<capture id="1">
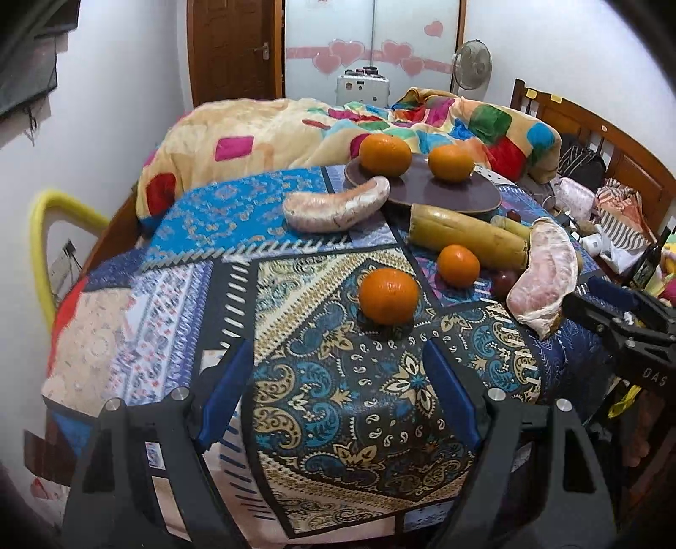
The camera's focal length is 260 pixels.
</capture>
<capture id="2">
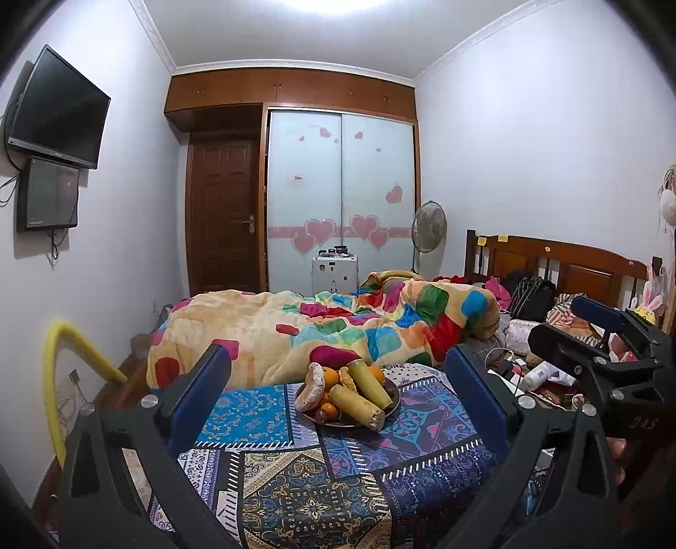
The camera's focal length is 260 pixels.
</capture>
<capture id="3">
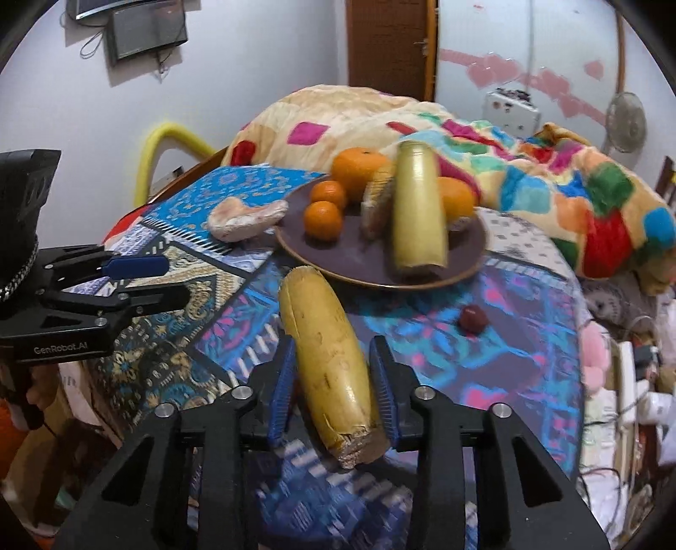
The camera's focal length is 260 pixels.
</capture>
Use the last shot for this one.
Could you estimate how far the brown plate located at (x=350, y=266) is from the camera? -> Roughly 195 mm.
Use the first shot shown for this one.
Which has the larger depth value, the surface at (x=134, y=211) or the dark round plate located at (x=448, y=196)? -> Farther: the surface at (x=134, y=211)
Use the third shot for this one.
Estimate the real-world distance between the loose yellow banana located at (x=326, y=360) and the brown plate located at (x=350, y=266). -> Roughly 99 mm.
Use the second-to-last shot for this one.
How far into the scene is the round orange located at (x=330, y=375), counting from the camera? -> Roughly 467 mm.
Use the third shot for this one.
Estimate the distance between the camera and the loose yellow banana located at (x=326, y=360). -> It's 108 mm away.
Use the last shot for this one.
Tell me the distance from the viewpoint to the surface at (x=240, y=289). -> It's about 195 mm away.
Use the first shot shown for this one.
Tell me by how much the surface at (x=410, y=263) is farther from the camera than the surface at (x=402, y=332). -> It's 47 mm farther away.
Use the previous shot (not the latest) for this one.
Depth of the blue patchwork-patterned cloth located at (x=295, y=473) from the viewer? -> The blue patchwork-patterned cloth located at (x=295, y=473) sits about 276 mm away.
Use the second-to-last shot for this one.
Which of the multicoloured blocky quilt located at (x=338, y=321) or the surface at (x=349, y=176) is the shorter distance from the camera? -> It looks like the multicoloured blocky quilt located at (x=338, y=321) is nearer.
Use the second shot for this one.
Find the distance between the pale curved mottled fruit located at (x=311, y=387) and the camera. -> Looks like 416 mm.
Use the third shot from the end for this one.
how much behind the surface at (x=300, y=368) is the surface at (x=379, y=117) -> It's 791 mm farther away.
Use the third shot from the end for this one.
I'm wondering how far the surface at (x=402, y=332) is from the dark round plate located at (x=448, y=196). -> Best guess: 203 mm.
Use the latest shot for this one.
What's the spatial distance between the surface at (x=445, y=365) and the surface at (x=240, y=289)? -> About 157 mm, straight-line.
